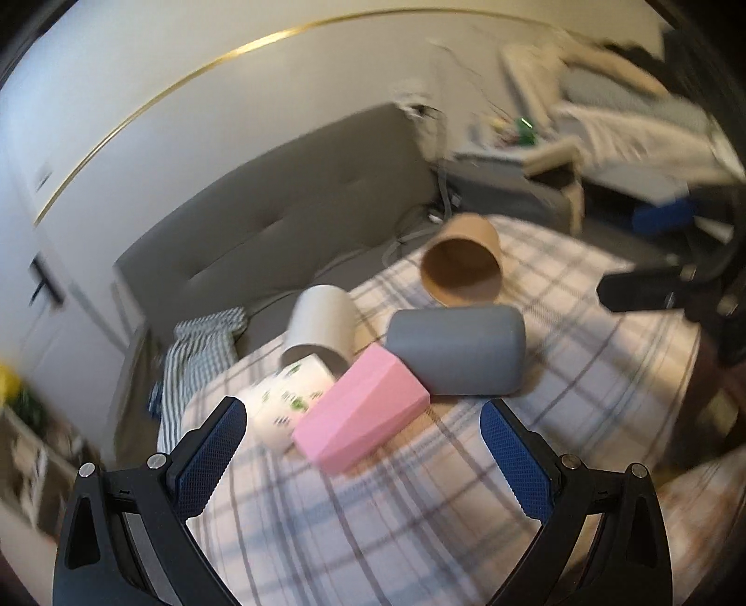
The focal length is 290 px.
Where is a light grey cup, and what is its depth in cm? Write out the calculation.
Location: (325, 314)
Opposite edges: (289, 323), (354, 334)
Span in the image = √((354 - 289)² + (334 - 323)²) = 66 px
True span ≈ 6.5 cm
Depth = focal length · true span / span in the image = 290 · 6.5 / 66 = 28.6 cm
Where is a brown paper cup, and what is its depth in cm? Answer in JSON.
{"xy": [459, 268], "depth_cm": 34.1}
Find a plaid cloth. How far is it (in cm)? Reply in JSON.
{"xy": [425, 522], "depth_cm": 15.6}
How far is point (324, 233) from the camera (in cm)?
89.2
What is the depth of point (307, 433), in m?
0.191
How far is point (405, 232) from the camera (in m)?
0.925
